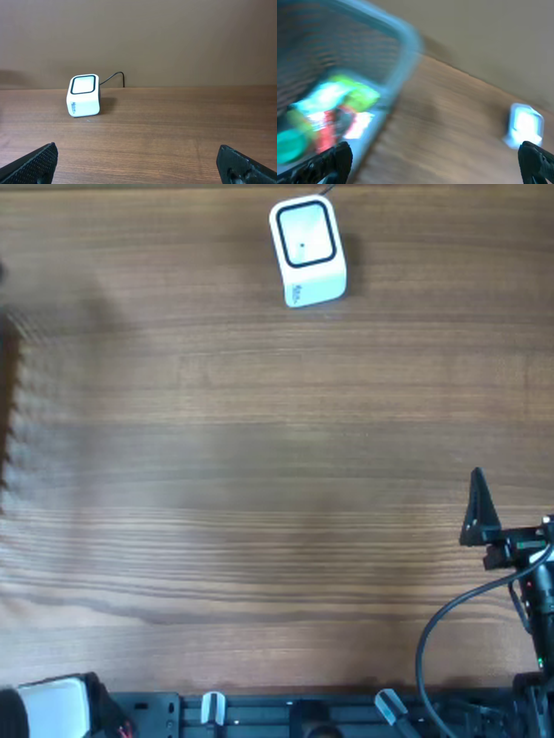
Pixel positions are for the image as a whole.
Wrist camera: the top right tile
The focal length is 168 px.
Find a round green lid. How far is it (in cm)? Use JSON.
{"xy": [285, 145], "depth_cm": 39.9}
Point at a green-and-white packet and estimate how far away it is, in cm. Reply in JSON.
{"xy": [335, 96], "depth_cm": 46.2}
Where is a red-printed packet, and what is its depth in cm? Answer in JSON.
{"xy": [332, 125], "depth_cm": 42.5}
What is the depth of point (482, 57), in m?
0.567
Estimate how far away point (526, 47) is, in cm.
46.9
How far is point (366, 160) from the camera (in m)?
0.458
